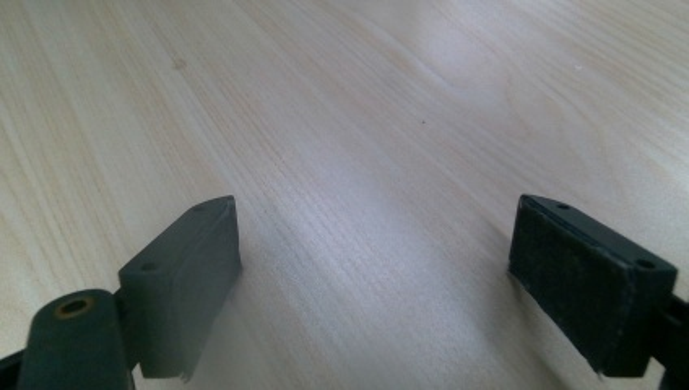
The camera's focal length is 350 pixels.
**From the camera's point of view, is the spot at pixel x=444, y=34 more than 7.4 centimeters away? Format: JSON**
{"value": true}

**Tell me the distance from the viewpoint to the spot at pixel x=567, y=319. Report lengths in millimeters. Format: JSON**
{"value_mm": 67}

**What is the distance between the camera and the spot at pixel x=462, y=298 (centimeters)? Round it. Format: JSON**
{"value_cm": 10}

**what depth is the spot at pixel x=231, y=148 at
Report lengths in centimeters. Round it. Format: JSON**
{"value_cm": 12}

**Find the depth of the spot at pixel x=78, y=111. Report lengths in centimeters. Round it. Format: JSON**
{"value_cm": 13}

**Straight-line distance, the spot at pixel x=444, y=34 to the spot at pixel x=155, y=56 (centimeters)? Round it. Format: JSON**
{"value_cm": 12}

